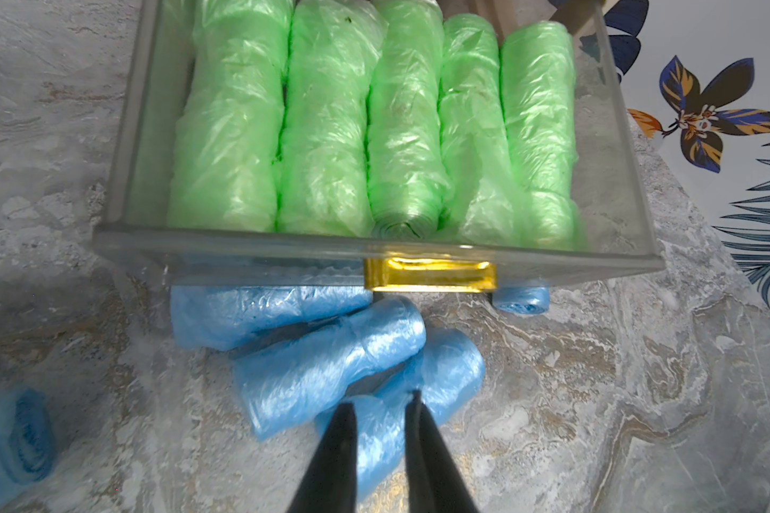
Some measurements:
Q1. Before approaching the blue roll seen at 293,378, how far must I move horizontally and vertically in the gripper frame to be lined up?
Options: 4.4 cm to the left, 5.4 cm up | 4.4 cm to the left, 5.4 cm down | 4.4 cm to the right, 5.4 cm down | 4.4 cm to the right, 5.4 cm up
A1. 4.4 cm to the left, 5.4 cm down

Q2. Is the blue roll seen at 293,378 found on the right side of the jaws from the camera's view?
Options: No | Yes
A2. No

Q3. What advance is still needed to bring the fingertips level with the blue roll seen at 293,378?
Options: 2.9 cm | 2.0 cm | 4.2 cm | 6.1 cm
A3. 6.1 cm

